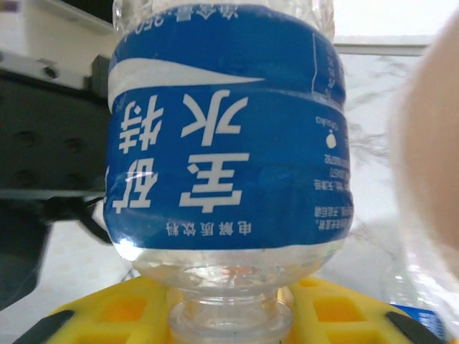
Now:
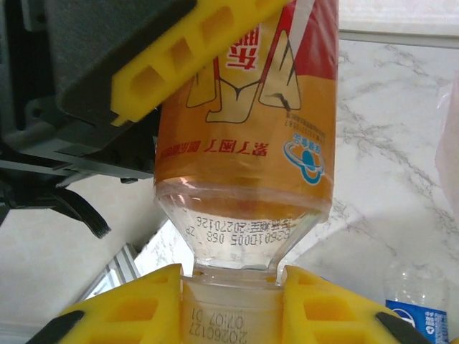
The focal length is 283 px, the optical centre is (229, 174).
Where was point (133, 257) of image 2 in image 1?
hidden
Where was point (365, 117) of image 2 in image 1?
[362, 126]
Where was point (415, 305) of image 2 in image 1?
[410, 307]
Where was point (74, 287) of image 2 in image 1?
hidden
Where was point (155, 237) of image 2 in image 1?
hidden
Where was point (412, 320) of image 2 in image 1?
on the gripper
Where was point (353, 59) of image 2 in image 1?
[349, 72]
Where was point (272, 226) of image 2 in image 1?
moved
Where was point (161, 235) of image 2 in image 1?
hidden
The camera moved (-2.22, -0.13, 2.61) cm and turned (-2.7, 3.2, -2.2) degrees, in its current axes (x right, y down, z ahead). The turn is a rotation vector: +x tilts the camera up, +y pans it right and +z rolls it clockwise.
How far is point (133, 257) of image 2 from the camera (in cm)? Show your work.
Match in image 1: hidden, so can't triangulate
Estimated depth ≈ 67.8 cm
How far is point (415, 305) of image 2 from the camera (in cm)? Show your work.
Match in image 1: (410, 307)
Lens distortion: small
Without the rotation = (410, 307) rotated by (2.7, -3.2, 2.2) degrees = (380, 293)
Parallax in x = 380 - 415 = -35 px
Pixels from centre = 380 - 229 = 151 px
Depth = (focal length × move right - pixels from centre × move ahead) / parallax = (283 × (-2.22) - 151 × 2.61) / (-35) = (-628.26 - 394.11) / (-35) = -1022.37 / (-35) = 29.2 cm
